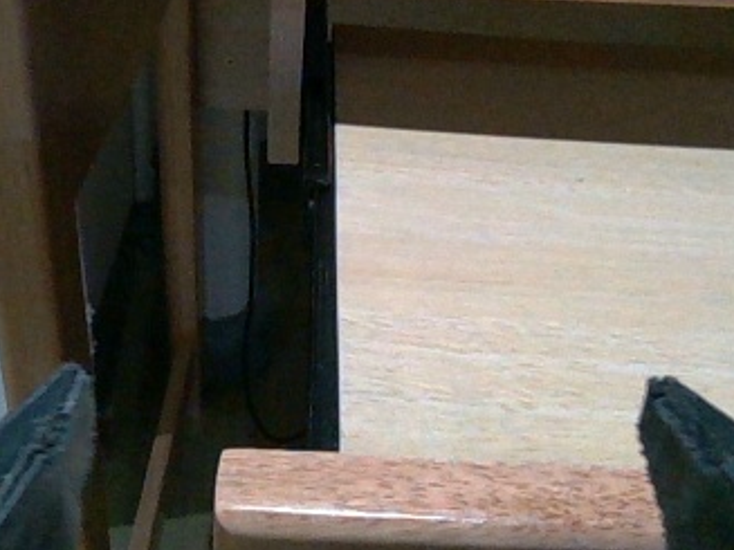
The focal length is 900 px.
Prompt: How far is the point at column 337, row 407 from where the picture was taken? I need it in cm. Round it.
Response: 23 centimeters.

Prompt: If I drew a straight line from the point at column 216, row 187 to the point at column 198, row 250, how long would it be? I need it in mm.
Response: 78 millimeters.

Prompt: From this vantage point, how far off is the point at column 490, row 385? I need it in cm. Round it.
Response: 24 centimeters.

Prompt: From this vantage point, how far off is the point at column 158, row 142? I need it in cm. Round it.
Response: 92 centimeters.

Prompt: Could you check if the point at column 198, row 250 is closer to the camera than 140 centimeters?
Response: Yes.

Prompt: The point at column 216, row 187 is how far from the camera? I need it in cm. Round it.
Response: 103 centimeters.

